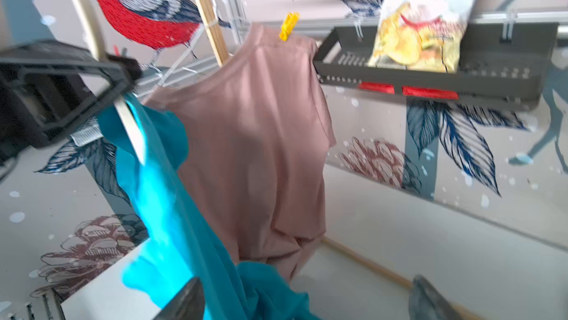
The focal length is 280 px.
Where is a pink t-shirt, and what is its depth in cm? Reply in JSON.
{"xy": [254, 115], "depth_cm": 54.3}
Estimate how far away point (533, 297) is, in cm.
49.2
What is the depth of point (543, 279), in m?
0.513
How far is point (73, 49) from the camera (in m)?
0.216
